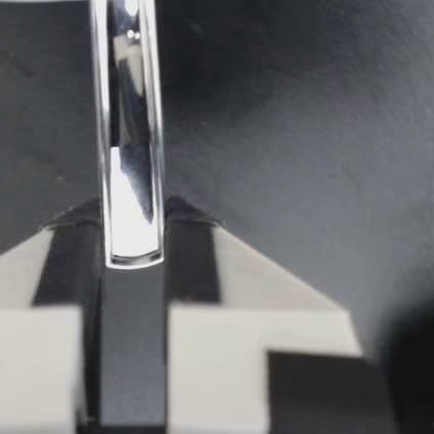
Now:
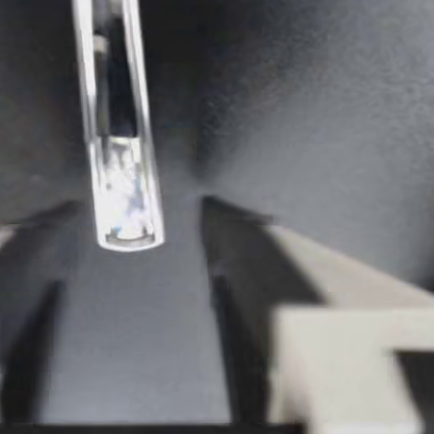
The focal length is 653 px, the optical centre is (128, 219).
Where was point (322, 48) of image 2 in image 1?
[298, 80]
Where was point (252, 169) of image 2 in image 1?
[240, 182]
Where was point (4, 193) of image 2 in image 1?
[31, 191]
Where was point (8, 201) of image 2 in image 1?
[34, 197]
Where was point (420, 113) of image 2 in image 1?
[383, 140]
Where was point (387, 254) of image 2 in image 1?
[360, 268]
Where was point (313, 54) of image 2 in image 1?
[291, 84]
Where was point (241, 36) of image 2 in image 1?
[230, 66]
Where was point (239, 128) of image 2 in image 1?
[228, 145]
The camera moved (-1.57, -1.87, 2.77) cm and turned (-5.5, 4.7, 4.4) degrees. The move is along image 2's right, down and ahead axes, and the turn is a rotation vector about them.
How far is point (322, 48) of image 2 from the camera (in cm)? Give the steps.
In image 1: (298, 80)
Lens distortion: small
Without the rotation = (298, 80) rotated by (5.5, -4.7, -4.4) degrees = (232, 5)
Parallax in x = 232 - 322 = -90 px
Pixels from centre = 232 - 128 = 104 px
Depth = (focal length · move right - pixels from centre · move ahead) / parallax = (653 · (-1.57) - 104 · 2.77) / (-90) = (-1025.21 - 288.08) / (-90) = -1313.29 / (-90) = 14.6 cm
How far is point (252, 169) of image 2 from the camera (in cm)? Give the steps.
In image 1: (240, 182)
Lens distortion: small
Without the rotation = (240, 182) rotated by (5.5, -4.7, -4.4) degrees = (181, 113)
Parallax in x = 181 - 252 = -71 px
Pixels from centre = 181 - 128 = 53 px
Depth = (focal length · move right - pixels from centre · move ahead) / parallax = (653 · (-1.57) - 53 · 2.77) / (-71) = (-1025.21 - 146.81) / (-71) = -1172.02 / (-71) = 16.5 cm
